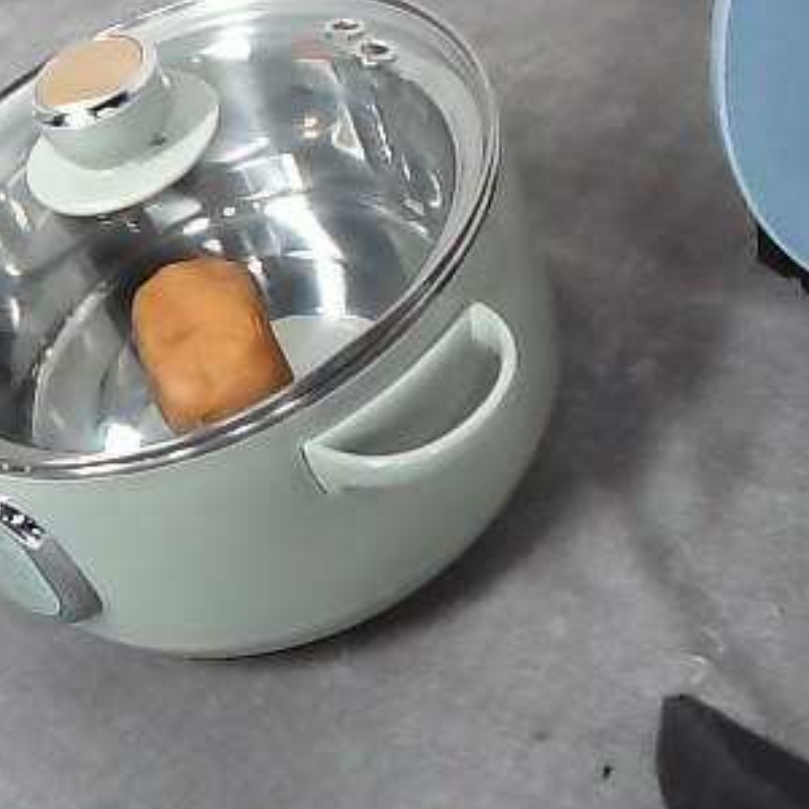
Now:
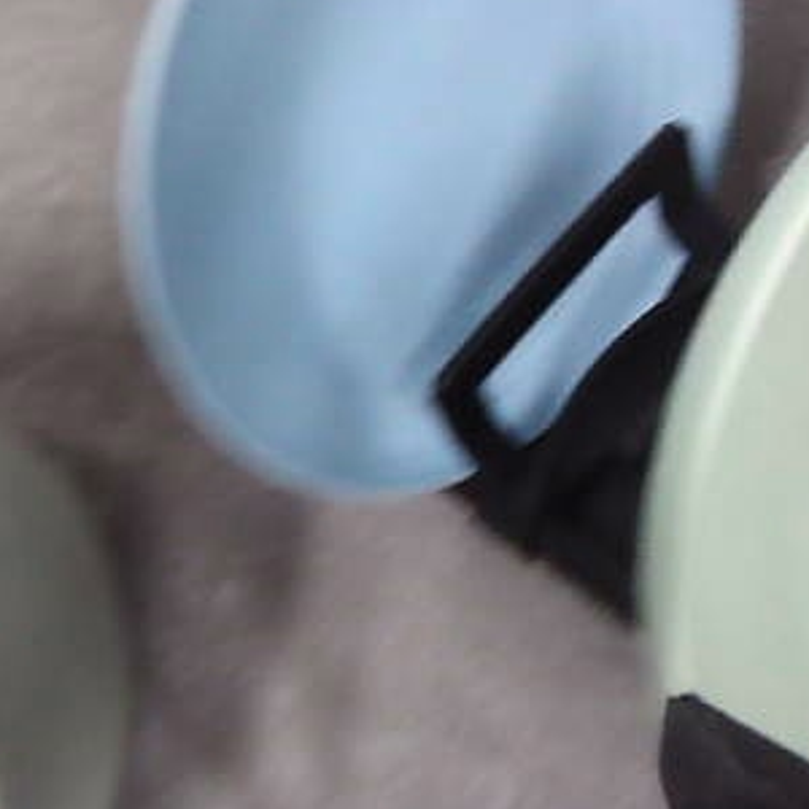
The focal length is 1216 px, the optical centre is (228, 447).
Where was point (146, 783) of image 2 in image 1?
[539, 489]
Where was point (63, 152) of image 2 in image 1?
[544, 39]
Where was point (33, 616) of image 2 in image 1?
[518, 297]
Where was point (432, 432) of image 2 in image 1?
out of view
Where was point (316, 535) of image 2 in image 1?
[732, 340]
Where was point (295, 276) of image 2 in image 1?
[806, 91]
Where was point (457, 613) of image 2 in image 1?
out of view
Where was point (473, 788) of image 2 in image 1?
out of view
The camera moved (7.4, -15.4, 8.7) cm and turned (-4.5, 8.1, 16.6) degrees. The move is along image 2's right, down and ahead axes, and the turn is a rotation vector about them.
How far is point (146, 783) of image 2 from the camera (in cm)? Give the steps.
In image 1: (539, 489)
Lens distortion: small
With the camera's turn undone = (539, 489) rotated by (4.5, -8.1, -16.6) degrees = (349, 331)
Parallax in y = 331 - 783 = -452 px
Pixels from centre = 331 - 447 = -116 px
Depth = (focal length * move down - pixels from centre * move ahead) / parallax = (1216 * (-15.4) - (-116) * 8.7) / (-452) = (-18726.4 - (-1009.2)) / (-452) = -17717.2 / (-452) = 39.2 cm
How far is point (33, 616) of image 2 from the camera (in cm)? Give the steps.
In image 1: (518, 297)
Lens distortion: small
With the camera's turn undone = (518, 297) rotated by (4.5, -8.1, -16.6) degrees = (278, 152)
Parallax in y = 152 - 616 = -464 px
Pixels from centre = 152 - 447 = -295 px
Depth = (focal length * move down - pixels from centre * move ahead) / parallax = (1216 * (-15.4) - (-295) * 8.7) / (-464) = (-18726.4 - (-2566.5)) / (-464) = -16159.9 / (-464) = 34.8 cm
